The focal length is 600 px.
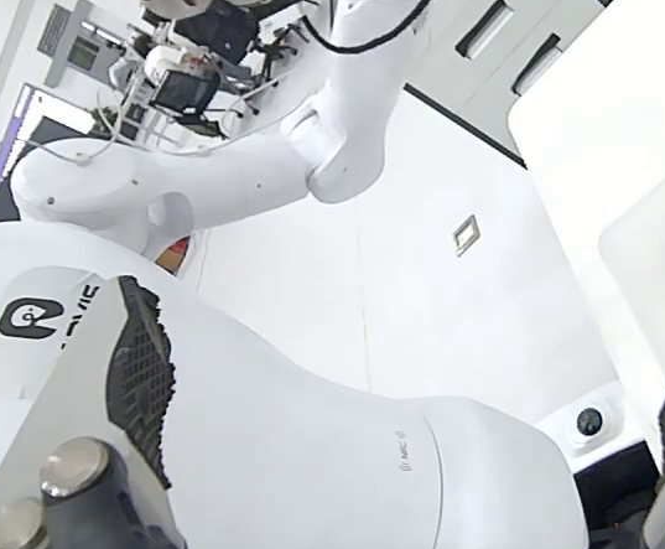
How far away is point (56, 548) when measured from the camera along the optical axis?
0.081 metres

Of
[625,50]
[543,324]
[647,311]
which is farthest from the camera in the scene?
[543,324]

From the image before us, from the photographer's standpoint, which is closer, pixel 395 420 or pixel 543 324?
pixel 395 420

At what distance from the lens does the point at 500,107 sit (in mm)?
1071

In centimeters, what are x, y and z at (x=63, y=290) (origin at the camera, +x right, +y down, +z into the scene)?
(-16.9, 0.9, 41.1)

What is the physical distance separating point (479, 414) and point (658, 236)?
0.255 m

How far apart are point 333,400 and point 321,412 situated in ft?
0.071

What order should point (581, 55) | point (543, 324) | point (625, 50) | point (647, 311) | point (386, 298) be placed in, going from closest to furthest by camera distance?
point (647, 311) < point (625, 50) < point (581, 55) < point (543, 324) < point (386, 298)

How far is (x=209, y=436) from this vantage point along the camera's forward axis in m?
0.445

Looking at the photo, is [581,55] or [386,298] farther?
[386,298]

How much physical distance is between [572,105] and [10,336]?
71.2 cm

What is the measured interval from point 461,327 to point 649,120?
1.436m

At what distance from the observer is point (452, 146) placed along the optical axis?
2.530m

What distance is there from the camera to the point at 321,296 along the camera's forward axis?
10.078 feet

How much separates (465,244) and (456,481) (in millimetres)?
1731

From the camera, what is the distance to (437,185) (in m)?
2.526

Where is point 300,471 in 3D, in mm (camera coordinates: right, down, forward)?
(-28, 149, 472)

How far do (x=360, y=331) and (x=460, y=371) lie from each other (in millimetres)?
777

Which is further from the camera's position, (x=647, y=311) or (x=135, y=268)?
(x=647, y=311)

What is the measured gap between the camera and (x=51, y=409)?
4.00 inches

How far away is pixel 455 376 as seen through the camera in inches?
77.99

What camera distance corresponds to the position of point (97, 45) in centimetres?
521.2

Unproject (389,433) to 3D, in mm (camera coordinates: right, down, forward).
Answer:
(44, 140, 537)
